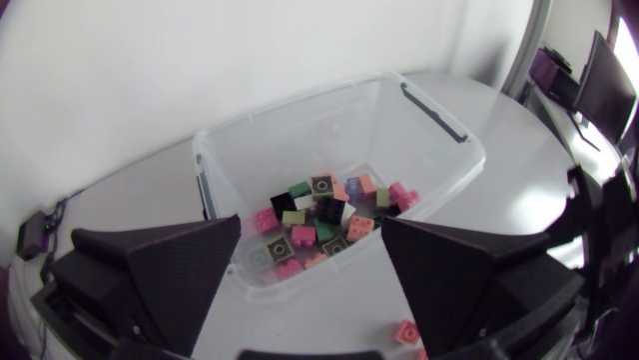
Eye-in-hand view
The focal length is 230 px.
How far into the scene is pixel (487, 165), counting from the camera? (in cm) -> 40.1 centimeters
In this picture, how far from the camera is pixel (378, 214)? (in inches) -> 12.7 inches
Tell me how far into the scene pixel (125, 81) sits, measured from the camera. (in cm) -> 31.0 centimeters
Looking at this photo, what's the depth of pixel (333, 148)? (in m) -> 0.343 meters
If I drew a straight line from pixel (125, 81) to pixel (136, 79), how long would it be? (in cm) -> 2.5 centimeters
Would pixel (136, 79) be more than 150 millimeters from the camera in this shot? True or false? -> True
